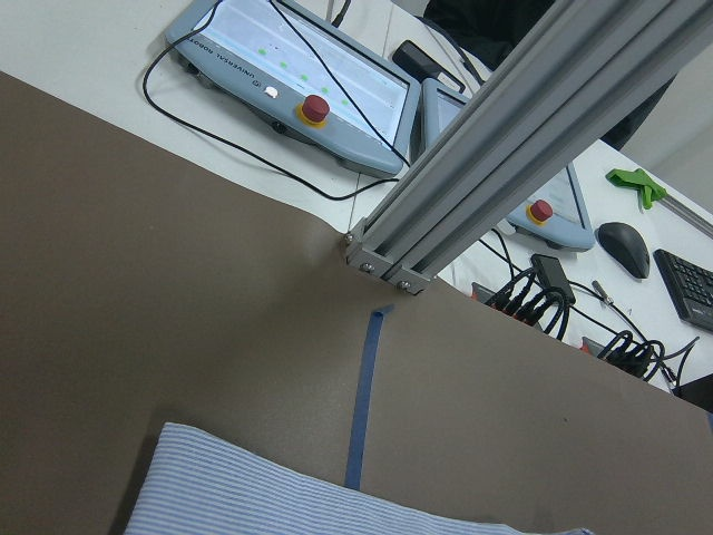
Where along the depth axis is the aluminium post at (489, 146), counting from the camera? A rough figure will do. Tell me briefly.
30 cm or so.

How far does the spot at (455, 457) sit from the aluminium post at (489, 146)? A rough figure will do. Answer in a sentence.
That's roughly 20 cm.

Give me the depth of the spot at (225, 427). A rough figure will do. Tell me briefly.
Close to 28 cm.

